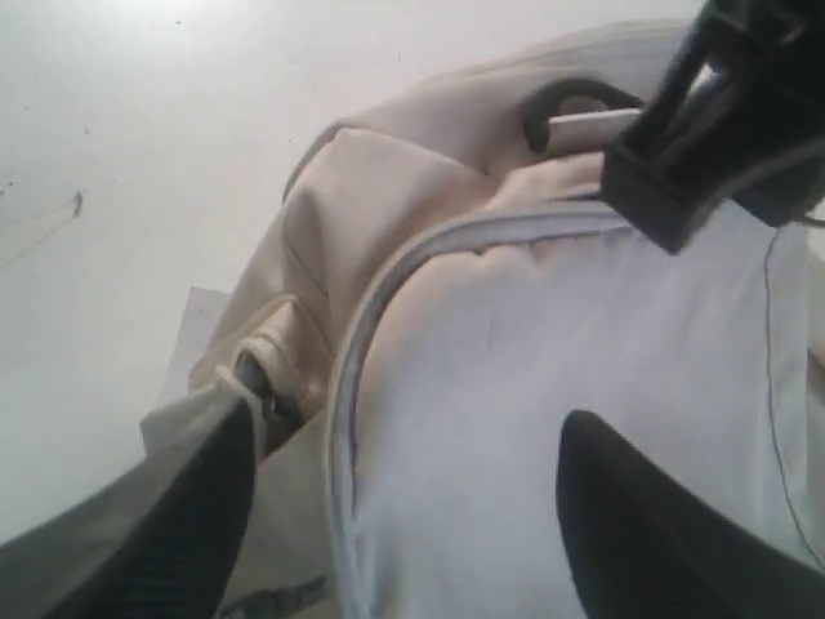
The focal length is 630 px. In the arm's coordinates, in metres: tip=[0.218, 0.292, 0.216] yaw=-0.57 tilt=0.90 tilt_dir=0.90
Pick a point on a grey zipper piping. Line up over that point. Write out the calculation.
Grey zipper piping: at (346, 374)
Going straight down, the gripper lands at: (379, 502)
Gap right in the picture ≈ -0.012 m
Gap up in the picture ≈ 0.026 m
Picture right, in the arm's axes = (cos(yaw), sin(yaw)) = (cos(-0.57), sin(-0.57)) = (0.842, -0.540)
Picture up, in the arm's axes = (-sin(yaw), cos(yaw)) = (0.540, 0.842)
Move = gap right * picture right + gap up * picture up = -0.012 * (0.842, -0.540) + 0.026 * (0.540, 0.842) = (0.004, 0.028) m
Target = tip + move = (0.218, 0.292) + (0.004, 0.028) = (0.222, 0.320) m
Length of the move = sqrt(0.004^2 + 0.028^2) = 0.028 m
Lined up before the move (within 0.02 m)? 0.028 >= 0.02, so no
